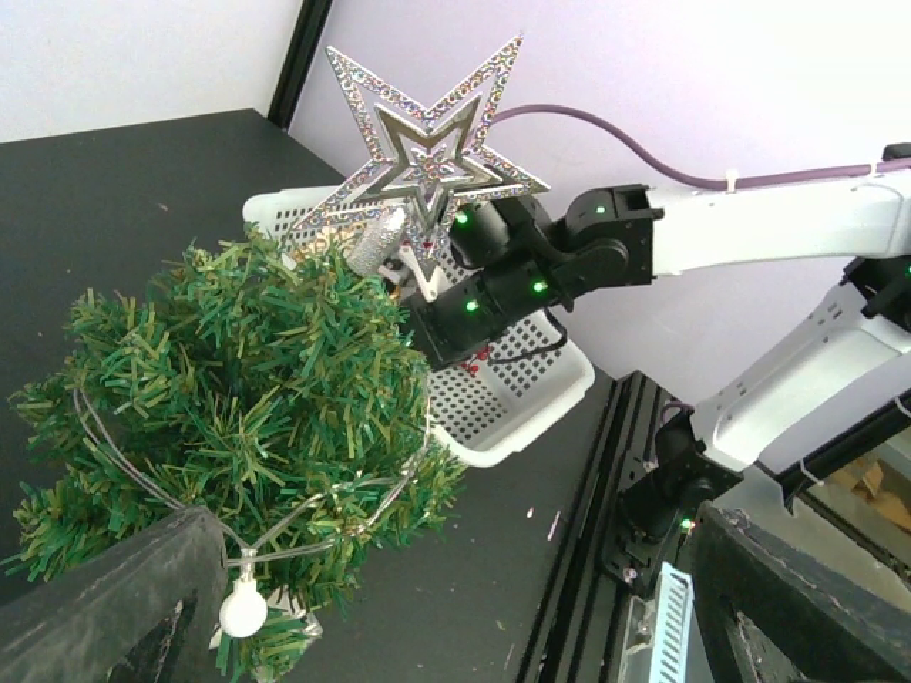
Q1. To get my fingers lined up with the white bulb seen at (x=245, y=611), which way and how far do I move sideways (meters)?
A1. Best guess: 0.071 meters to the left.

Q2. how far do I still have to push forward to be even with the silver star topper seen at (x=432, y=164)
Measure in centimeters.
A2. That'd be 11.7 centimeters.

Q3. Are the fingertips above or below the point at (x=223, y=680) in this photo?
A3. In the photo, the fingertips are above the point at (x=223, y=680).

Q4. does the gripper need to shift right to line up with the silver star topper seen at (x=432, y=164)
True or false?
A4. False.

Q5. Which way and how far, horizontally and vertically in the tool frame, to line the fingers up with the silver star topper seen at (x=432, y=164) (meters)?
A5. Move 0.011 meters to the left and 0.046 meters up.

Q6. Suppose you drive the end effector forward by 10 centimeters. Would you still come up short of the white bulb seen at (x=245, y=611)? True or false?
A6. False.

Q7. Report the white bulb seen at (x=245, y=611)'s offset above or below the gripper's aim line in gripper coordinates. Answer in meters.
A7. The up/down offset of the white bulb seen at (x=245, y=611) from the tool axis, in the gripper frame, is 0.086 meters down.

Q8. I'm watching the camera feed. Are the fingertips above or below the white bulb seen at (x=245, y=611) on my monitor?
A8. In the image, the fingertips are above the white bulb seen at (x=245, y=611).

